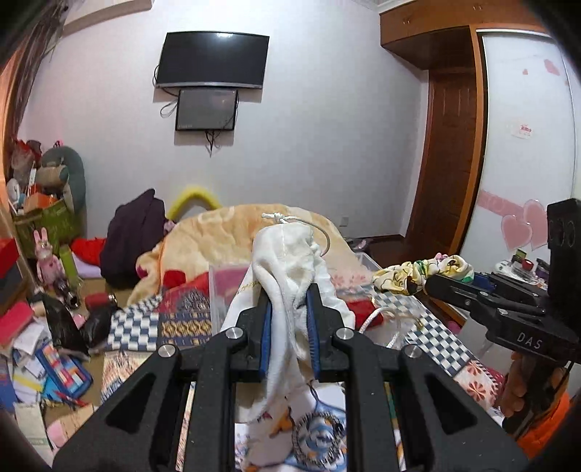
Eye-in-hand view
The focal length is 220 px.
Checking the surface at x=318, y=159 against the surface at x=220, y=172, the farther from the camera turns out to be the surface at x=318, y=159.
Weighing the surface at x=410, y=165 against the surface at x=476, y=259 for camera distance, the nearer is the surface at x=476, y=259.
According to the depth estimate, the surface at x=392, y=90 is 1.66 m from the camera.
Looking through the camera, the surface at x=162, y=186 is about 1.36 m away.
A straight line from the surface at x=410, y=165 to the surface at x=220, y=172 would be 1.93 m long.
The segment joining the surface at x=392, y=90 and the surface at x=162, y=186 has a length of 2.18 m.
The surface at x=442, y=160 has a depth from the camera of 1.76 m.
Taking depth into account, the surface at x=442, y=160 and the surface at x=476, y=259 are 1.22 m apart.
